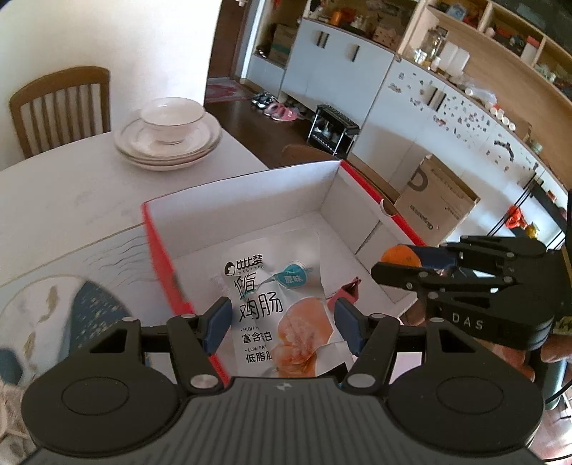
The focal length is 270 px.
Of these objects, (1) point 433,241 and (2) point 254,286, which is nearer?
(2) point 254,286

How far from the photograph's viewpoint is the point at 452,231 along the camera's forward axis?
1.45 metres

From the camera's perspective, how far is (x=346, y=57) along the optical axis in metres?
1.70

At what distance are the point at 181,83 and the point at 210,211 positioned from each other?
110.2 cm

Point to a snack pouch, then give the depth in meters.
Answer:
(276, 308), 0.138 meters

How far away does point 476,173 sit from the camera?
1.33 metres

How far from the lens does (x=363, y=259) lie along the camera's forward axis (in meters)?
0.40

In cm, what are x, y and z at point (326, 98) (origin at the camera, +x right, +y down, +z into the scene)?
(36.5, -117.5, 202.3)

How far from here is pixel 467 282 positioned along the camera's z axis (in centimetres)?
13.8

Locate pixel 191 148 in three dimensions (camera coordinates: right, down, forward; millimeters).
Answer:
(-158, -155, 425)

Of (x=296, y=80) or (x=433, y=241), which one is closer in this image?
(x=433, y=241)

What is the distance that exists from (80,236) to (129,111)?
3.217 ft

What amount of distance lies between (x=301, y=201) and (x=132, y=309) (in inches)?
10.92

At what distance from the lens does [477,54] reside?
1.16 m

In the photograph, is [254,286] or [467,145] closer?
[254,286]

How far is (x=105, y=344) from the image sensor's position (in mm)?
73

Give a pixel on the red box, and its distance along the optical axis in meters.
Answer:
(250,200), 0.330 meters

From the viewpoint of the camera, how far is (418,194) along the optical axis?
5.113ft

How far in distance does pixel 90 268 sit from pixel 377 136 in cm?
196.4
